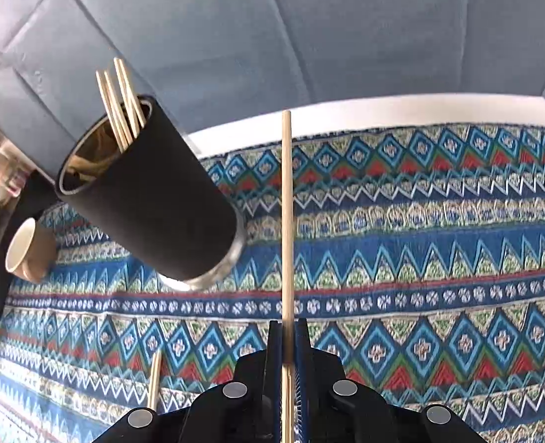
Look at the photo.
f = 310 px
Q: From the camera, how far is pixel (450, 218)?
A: 25.4 centimeters.
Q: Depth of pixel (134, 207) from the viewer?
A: 20.7 centimeters.
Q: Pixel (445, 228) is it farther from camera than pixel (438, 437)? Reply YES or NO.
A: YES.
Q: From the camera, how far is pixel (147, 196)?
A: 20.9 centimeters.
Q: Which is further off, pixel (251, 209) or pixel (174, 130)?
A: Pixel (251, 209).
